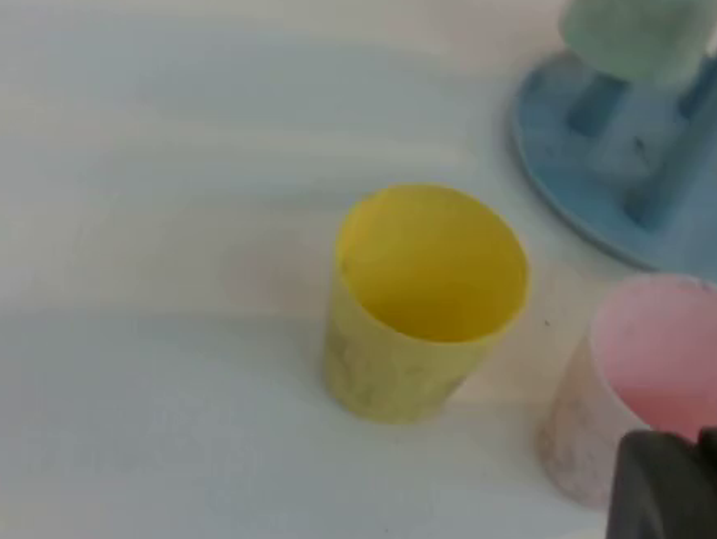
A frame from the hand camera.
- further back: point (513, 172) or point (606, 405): Point (513, 172).
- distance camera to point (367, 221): 404mm.
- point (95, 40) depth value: 558mm.
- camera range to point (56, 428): 415mm.
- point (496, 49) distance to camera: 618mm.
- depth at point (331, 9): 614mm.
